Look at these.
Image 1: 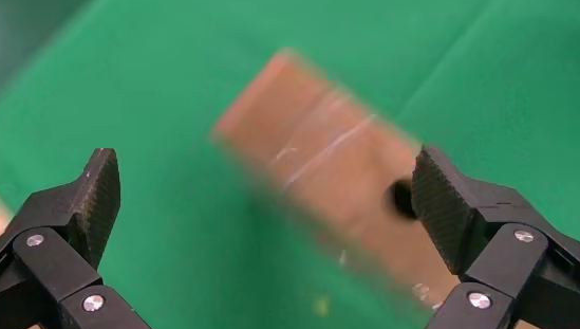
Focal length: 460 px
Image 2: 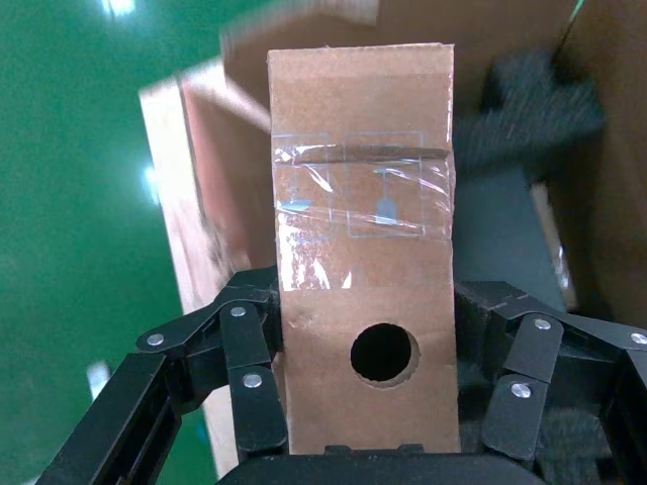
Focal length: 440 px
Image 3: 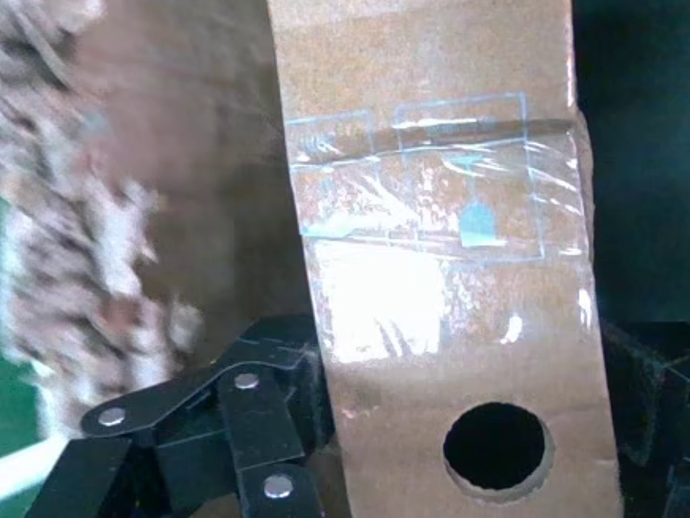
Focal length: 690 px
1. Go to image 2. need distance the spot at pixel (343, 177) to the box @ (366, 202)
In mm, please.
10
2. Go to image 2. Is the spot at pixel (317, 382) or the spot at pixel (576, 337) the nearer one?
spot at pixel (576, 337)
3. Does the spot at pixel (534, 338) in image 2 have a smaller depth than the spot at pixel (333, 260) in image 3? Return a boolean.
True
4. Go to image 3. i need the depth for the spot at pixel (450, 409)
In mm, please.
130
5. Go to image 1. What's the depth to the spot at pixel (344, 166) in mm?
213
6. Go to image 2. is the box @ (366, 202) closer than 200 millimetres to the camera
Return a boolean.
True
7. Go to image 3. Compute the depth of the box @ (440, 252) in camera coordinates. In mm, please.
127
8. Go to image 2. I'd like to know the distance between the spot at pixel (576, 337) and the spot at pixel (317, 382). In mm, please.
74
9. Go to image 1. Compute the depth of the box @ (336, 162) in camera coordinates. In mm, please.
213
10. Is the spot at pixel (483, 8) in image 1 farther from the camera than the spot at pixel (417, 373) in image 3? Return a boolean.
True
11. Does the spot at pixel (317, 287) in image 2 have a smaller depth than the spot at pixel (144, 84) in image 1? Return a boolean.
True
